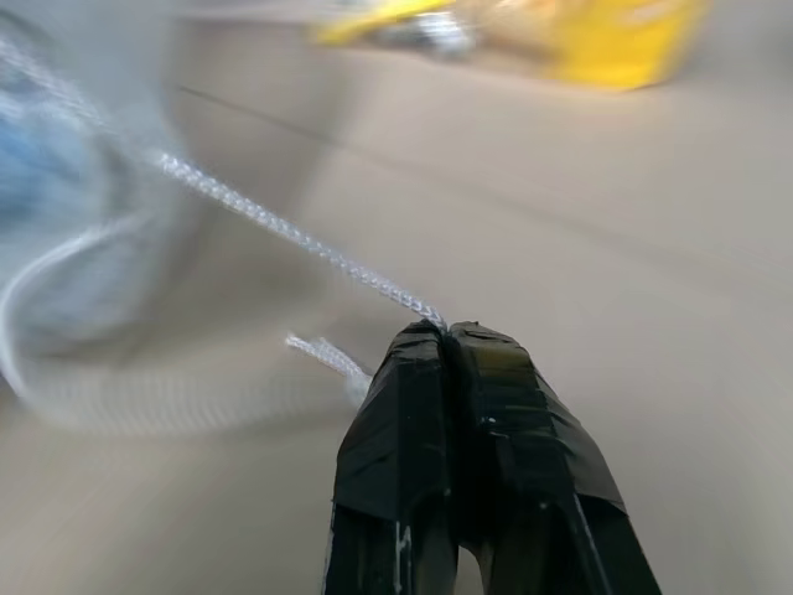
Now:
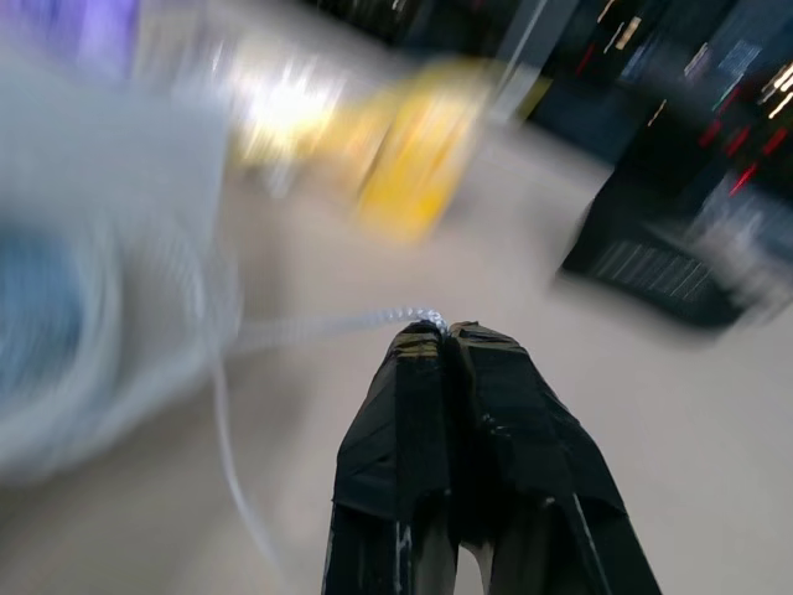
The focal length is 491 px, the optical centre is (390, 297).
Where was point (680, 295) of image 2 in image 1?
out of view
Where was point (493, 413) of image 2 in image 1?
on the gripper
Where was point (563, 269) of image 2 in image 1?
out of view
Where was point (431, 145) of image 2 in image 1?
out of view
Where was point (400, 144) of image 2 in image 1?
out of view
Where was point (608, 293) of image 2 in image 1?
out of view
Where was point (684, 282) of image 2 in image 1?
out of view
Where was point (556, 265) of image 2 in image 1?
out of view
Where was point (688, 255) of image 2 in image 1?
out of view
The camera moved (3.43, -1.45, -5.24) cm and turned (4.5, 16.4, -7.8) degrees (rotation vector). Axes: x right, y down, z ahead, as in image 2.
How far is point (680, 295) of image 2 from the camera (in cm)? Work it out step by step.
Same point in image 1: out of view, so can't triangulate
Depth by eye ≈ 32.6 cm
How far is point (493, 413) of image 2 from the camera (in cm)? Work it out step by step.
Same point in image 1: it moves with the camera, so can't triangulate
Depth by eye ≈ 6.3 cm
